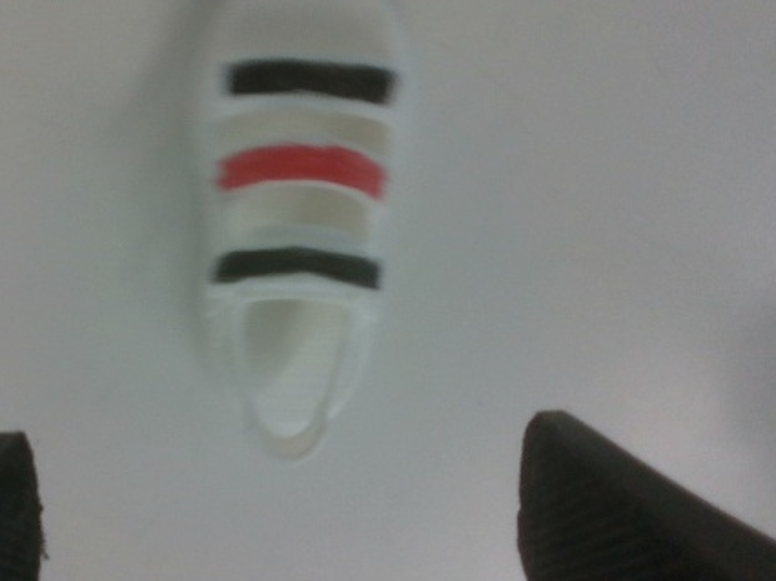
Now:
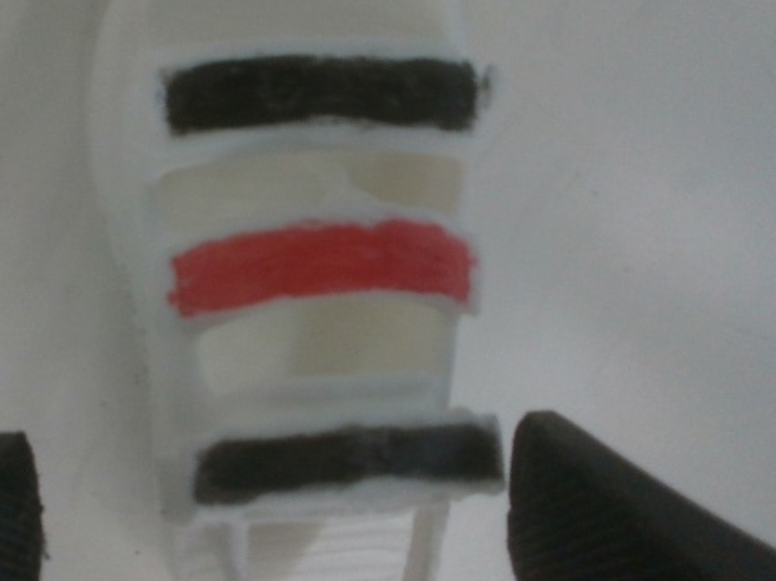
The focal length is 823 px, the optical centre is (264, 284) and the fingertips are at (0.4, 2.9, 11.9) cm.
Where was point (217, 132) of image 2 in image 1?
[251, 96]
